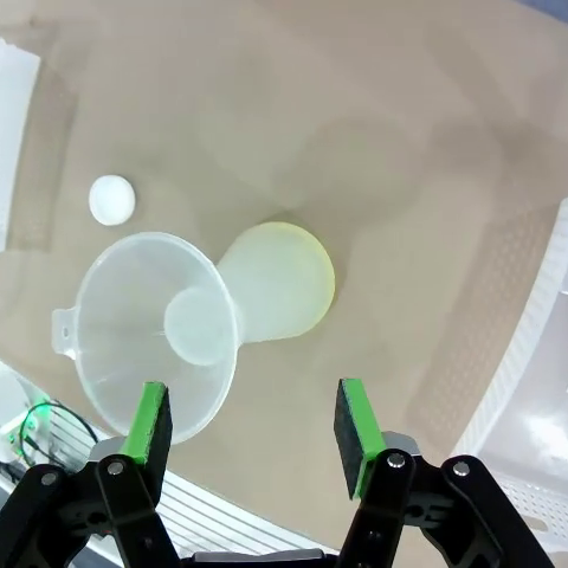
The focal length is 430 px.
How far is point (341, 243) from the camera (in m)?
0.367
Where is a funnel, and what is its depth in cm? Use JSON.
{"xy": [159, 314], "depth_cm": 24.6}
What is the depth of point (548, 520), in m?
0.288
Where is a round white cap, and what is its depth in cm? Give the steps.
Location: (111, 194)
Edges: (112, 175), (112, 225)
Size in the image = 225 − 175 = 50 px
Physical size ≈ 5.4 cm
Distance from the camera = focal length × physical size ÷ size in the image = 430 × 5.4 ÷ 50 = 46.4 cm
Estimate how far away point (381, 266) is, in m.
0.357
